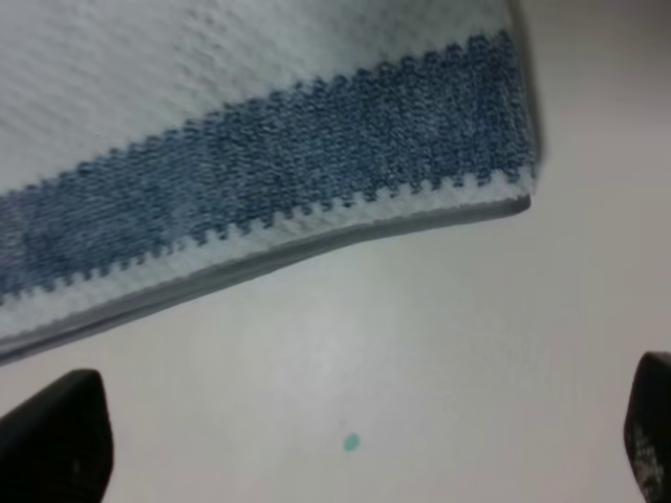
dist the grey hem seen at <315, 246> to the spot at pixel <298, 199>?
[a] 2.1 cm
[b] 3.8 cm

a

dist the spot at pixel <614, 429> to the spot at pixel <116, 297>?
[a] 32.0 cm
[b] 21.5 cm

b

dist the spot at pixel <125, 381> to the spot at pixel <449, 333>?
[a] 6.9 cm
[b] 32.3 cm
[c] 15.0 cm
[d] 69.6 cm

c

